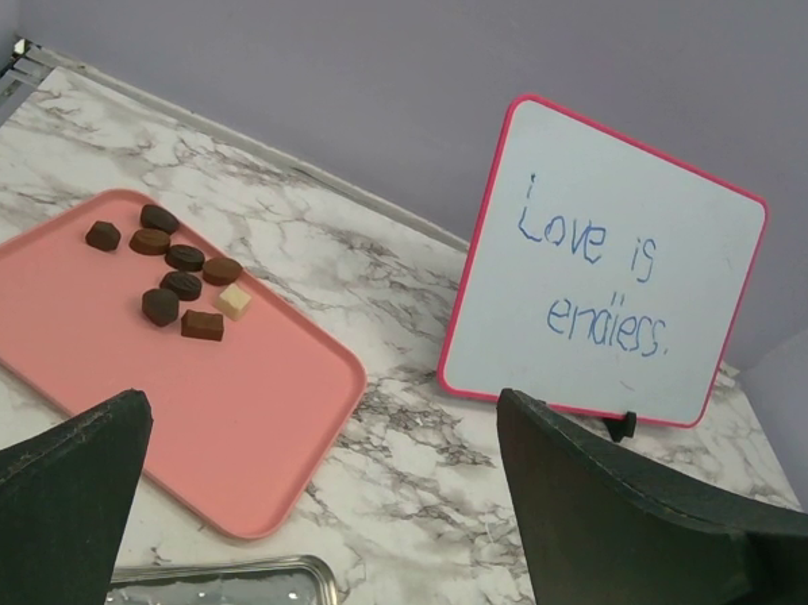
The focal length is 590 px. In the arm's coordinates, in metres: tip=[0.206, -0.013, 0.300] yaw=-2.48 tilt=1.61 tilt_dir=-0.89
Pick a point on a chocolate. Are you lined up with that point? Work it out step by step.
Chocolate: pixel (103, 237)
Where the gripper would land if it went straight down: below the picture
Gap right in the picture: about -0.094 m
Gap up in the picture: about 0.314 m
Picture right, in the arm's axes = (cos(yaw), sin(yaw)) = (cos(-2.48), sin(-2.48)) = (-0.789, -0.614)
Picture up, in the arm's axes = (-sin(yaw), cos(yaw)) = (0.614, -0.789)
Move = gap right * picture right + gap up * picture up = -0.094 * (-0.789, -0.614) + 0.314 * (0.614, -0.789) = (0.267, -0.190) m
Goal = tip + move = (0.206, -0.013) + (0.267, -0.190) = (0.473, -0.203) m
Length of the move = sqrt(0.267^2 + (-0.190)^2) = 0.328 m
Lined up (within 0.02 m)? 0.328 >= 0.02, so no
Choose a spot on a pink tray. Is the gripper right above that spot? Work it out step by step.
Pink tray: pixel (254, 395)
Where the gripper would land if it went straight down: below the picture
Gap right in the picture: about 0.064 m
Gap up in the picture: about 0.209 m
Picture right, in the arm's axes = (cos(yaw), sin(yaw)) = (cos(-2.48), sin(-2.48)) = (-0.789, -0.614)
Picture up, in the arm's axes = (-sin(yaw), cos(yaw)) = (0.614, -0.789)
Move = gap right * picture right + gap up * picture up = 0.064 * (-0.789, -0.614) + 0.209 * (0.614, -0.789) = (0.078, -0.204) m
Goal = tip + move = (0.206, -0.013) + (0.078, -0.204) = (0.284, -0.217) m
Length of the move = sqrt(0.078^2 + (-0.204)^2) = 0.218 m
Lined up (within 0.02 m)? 0.218 >= 0.02, so no
